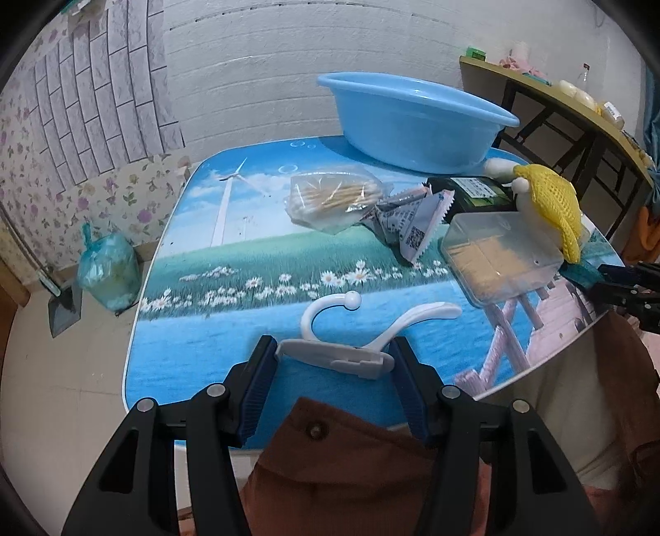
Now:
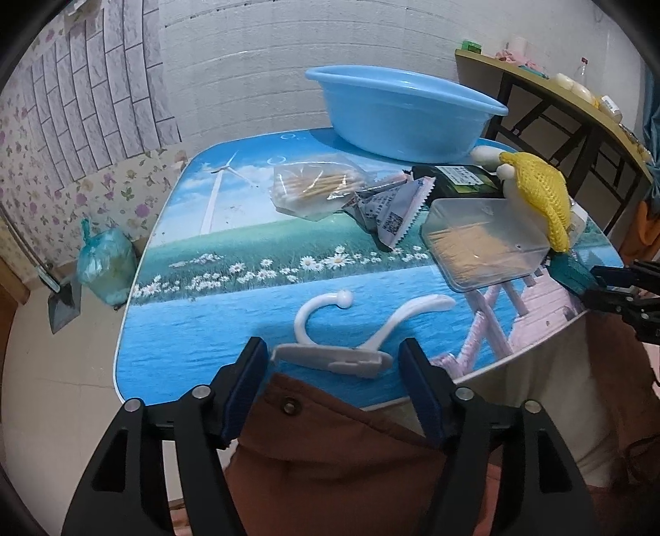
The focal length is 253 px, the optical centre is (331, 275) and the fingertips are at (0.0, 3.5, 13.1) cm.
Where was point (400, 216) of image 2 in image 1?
[422, 231]
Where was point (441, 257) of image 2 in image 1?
[462, 272]
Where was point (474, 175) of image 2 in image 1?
[487, 187]
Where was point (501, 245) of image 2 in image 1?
[517, 258]
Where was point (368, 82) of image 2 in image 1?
[381, 90]
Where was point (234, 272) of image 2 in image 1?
[251, 287]
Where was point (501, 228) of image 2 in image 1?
[516, 241]
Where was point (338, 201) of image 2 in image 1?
[356, 213]
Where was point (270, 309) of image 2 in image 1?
[291, 328]
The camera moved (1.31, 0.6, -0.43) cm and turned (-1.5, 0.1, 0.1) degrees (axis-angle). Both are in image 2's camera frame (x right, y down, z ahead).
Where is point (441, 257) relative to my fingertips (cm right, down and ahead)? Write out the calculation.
Same point in image 1: (462, 272)
Lens distortion: too large to triangulate
Depth ≈ 15.7 cm
Right of the camera ≈ 7.4 cm
Down from the camera ≈ -1.3 cm
From the fingertips = (right, down, depth) − fingertips = (7.4, -1.3, 15.7) − (0.0, 3.5, 13.1) = (7.4, -4.8, 2.6) cm
Would closing now pinch that exact spot? no
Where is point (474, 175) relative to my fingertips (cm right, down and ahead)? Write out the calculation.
Same point in image 1: (487, 187)
Lens distortion: too large to triangulate
Depth ≈ 20.8 cm
Right of the camera ≈ 14.2 cm
Down from the camera ≈ -9.9 cm
From the fingertips = (right, down, depth) − fingertips = (14.2, -9.9, 20.8) − (0.0, 3.5, 13.1) = (14.2, -13.4, 7.7) cm
Would closing now pinch that exact spot? no
